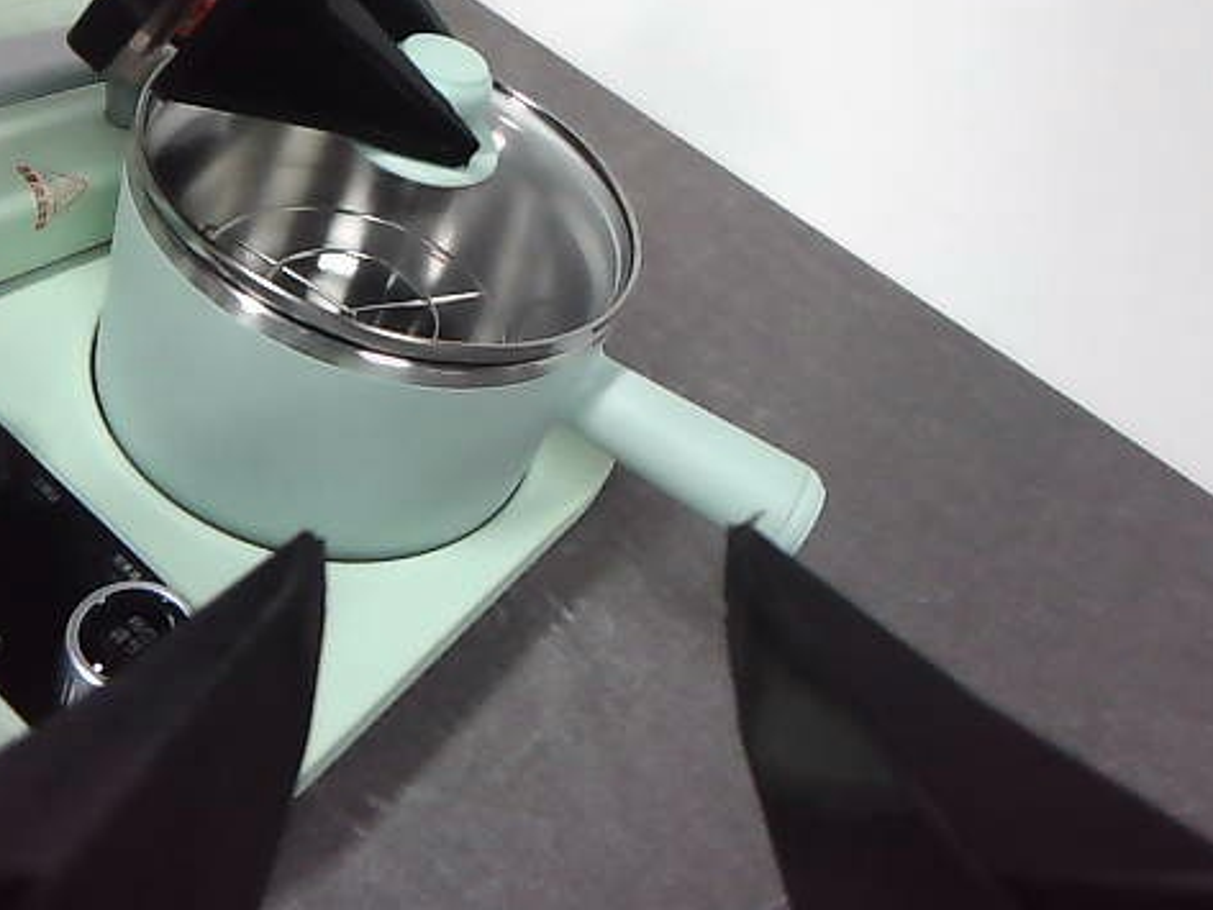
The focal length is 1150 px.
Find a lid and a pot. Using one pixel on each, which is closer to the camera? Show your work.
Lid: pixel (498, 257), depth ≈ 39.9 cm
Pot: pixel (352, 331), depth ≈ 29.4 cm
Depths: 29.4 < 39.9
Closer: pot
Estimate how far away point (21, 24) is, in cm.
43.9
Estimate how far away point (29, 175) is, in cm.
37.6
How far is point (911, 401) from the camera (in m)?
0.625
